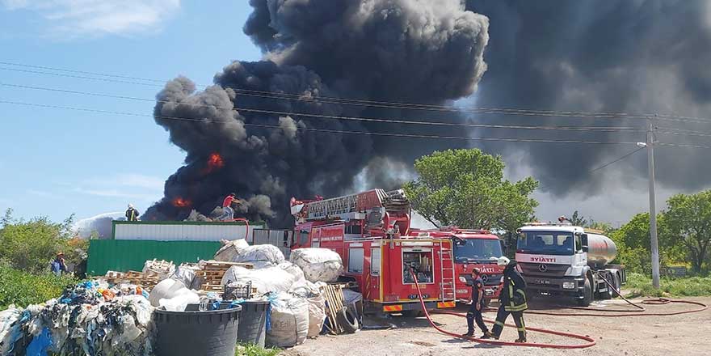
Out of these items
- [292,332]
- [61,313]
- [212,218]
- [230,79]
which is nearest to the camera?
[61,313]

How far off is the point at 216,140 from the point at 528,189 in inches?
820

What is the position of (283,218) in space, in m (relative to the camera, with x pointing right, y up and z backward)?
(-4.91, -2.71, -38.72)

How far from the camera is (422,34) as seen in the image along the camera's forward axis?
45.9m

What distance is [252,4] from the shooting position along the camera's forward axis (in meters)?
53.8

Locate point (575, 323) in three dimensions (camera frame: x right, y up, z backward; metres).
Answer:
(5.36, -3.53, -13.89)

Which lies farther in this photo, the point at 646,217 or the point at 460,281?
the point at 646,217

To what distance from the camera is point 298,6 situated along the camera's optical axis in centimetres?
4409

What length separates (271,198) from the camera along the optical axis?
1495 inches

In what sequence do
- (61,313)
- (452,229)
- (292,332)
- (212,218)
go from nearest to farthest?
(61,313) → (292,332) → (452,229) → (212,218)

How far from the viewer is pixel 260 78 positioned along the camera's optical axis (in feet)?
136

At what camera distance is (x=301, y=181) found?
41031 millimetres

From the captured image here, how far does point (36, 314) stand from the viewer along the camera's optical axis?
7059mm

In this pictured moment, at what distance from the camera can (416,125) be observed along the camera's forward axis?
1834 inches

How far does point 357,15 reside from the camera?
4459 cm

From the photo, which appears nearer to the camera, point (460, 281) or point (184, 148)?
point (460, 281)

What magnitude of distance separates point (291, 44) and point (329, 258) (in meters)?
37.0

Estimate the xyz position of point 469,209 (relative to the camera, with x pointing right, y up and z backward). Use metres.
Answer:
(6.98, -1.90, -34.84)

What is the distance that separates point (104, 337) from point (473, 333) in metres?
6.70

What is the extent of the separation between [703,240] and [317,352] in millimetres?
49545

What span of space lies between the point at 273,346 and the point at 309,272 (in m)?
3.41

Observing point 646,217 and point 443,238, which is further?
point 646,217

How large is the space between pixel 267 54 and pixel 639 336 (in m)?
42.7
